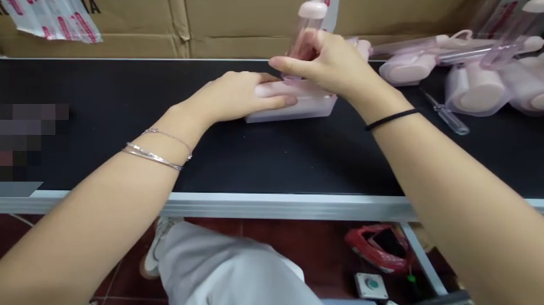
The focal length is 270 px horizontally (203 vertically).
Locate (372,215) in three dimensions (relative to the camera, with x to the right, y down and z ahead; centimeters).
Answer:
(8.5, 7.0, 26.6)

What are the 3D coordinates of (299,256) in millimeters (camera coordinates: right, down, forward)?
(75, 430, 967)

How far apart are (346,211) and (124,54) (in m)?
0.516

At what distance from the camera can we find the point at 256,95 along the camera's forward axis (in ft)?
0.924

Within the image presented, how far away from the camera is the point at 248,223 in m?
1.032

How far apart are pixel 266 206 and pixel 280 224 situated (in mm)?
841

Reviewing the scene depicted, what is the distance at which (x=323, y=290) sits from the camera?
933 millimetres

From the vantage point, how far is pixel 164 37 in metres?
0.438

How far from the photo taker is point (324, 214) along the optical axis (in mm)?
260

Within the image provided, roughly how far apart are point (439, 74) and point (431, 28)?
128 millimetres

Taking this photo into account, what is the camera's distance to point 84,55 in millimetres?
446

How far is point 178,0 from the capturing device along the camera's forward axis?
38.4 centimetres

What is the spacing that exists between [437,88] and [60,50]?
683mm

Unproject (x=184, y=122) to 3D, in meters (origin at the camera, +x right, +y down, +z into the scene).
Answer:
(-0.081, -0.036, 0.231)

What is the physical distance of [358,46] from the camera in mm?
459

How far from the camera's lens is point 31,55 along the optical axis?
0.434 metres
